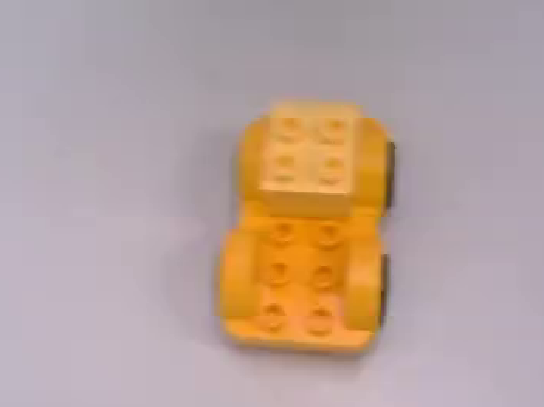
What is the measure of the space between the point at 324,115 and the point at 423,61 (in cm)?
8.6

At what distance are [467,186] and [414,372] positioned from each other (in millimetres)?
81

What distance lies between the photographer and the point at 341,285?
0.677 feet

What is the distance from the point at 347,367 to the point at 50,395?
0.363 feet

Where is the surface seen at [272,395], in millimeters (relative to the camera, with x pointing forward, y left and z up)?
(211, 0, -69)

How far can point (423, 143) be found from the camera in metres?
0.259

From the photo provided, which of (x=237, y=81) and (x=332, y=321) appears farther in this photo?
(x=237, y=81)

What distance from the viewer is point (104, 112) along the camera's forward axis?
285mm

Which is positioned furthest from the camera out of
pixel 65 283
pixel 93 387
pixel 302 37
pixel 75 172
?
pixel 302 37

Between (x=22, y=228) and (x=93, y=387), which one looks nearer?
(x=93, y=387)

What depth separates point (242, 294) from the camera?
0.203m

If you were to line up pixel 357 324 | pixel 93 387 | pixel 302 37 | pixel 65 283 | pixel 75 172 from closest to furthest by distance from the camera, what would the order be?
pixel 357 324, pixel 93 387, pixel 65 283, pixel 75 172, pixel 302 37

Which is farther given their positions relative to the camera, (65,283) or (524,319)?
(65,283)

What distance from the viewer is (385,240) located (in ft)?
0.781

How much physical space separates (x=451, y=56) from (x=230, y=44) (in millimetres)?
103

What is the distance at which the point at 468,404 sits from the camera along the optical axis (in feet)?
0.664

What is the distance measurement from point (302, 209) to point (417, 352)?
0.066 meters

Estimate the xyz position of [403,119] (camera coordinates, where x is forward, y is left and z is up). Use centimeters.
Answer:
(26.6, -5.7, 3.6)

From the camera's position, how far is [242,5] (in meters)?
0.311

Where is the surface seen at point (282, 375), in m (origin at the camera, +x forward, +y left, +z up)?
(0.214, -0.004, -0.062)

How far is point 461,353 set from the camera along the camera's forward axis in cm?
21.2

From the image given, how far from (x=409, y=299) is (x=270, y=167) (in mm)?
72

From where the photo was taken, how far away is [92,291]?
239 millimetres
